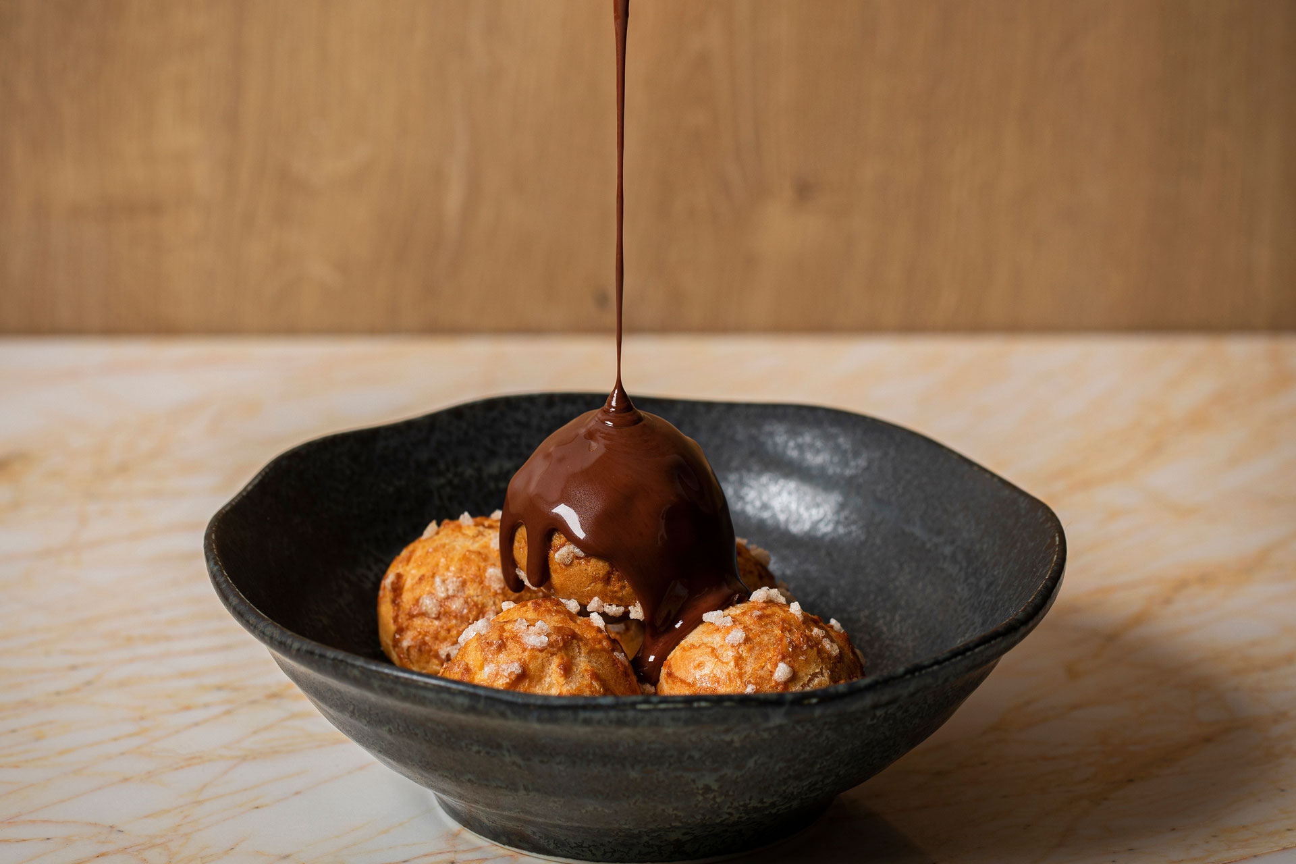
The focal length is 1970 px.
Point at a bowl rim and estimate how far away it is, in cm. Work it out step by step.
Pixel: (546, 703)
Endpoints: (222, 599), (1045, 611)
Apparent span = sqrt((1045 - 222)^2 + (611 - 599)^2) = 823 px
Physical span: about 18.0 cm
Distance = focal length * physical span / apparent span = 1970 * 18.0 / 823 = 43.1 cm
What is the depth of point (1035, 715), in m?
0.57
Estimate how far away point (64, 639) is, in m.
0.61
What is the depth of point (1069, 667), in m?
0.60
